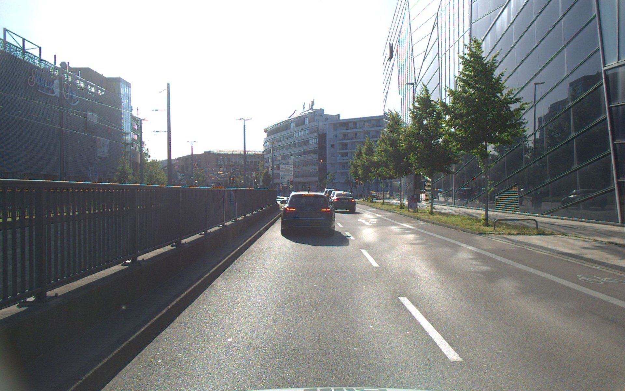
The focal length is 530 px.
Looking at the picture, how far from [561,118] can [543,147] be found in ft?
7.07

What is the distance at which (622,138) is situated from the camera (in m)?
19.5

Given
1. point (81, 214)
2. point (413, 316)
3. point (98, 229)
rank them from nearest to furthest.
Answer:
point (81, 214), point (98, 229), point (413, 316)

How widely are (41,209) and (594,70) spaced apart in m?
22.5

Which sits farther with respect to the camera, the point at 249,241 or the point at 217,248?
the point at 249,241

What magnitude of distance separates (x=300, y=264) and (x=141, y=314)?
16.2 feet

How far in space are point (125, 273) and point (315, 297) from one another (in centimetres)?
245

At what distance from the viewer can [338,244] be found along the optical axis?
13683 mm

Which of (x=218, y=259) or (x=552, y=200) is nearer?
(x=218, y=259)

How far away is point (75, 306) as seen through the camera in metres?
4.77

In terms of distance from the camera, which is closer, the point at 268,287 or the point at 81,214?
the point at 81,214

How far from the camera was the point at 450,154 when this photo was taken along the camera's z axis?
103 feet

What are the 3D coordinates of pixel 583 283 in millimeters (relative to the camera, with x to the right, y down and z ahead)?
(4267, 1399, 8448)

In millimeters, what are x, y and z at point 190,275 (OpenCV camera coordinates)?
(-1897, 1181, 7838)

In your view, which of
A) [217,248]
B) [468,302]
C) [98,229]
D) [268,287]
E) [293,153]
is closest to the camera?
[98,229]

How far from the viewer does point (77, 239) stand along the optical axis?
5204mm

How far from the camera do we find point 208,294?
287 inches

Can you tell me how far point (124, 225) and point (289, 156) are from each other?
7280cm

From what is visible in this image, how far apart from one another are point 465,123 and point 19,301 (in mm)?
19856

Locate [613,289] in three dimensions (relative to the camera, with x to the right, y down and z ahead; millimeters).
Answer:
(4525, 1420, 8050)

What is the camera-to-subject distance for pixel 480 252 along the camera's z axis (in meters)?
12.4

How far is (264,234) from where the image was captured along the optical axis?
1604cm

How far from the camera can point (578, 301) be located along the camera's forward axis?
7.15 m
